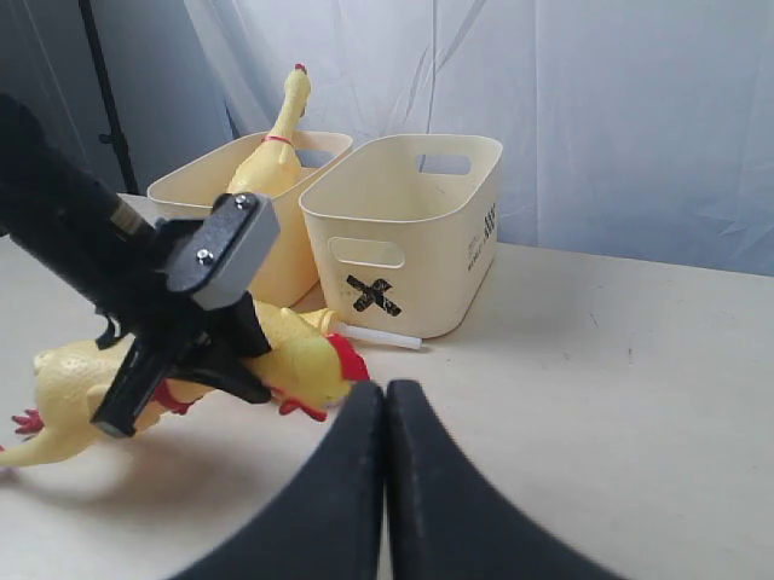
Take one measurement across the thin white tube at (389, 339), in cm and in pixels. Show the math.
Physical span ≈ 9.0 cm
Edges: (339, 330), (421, 345)
Span in the image = √((421 - 339)² + (345 - 330)²) = 83 px
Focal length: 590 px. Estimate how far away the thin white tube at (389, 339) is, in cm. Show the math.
Distance from the camera = focal length · physical span / span in the image = 590 · 9.0 / 83 = 64.0 cm
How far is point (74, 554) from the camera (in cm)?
44.2
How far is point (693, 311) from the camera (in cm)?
61.3
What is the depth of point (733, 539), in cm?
39.5
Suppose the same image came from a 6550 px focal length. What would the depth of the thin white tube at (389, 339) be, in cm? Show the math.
Distance from the camera = focal length · physical span / span in the image = 6550 · 9.0 / 83 = 710.2 cm
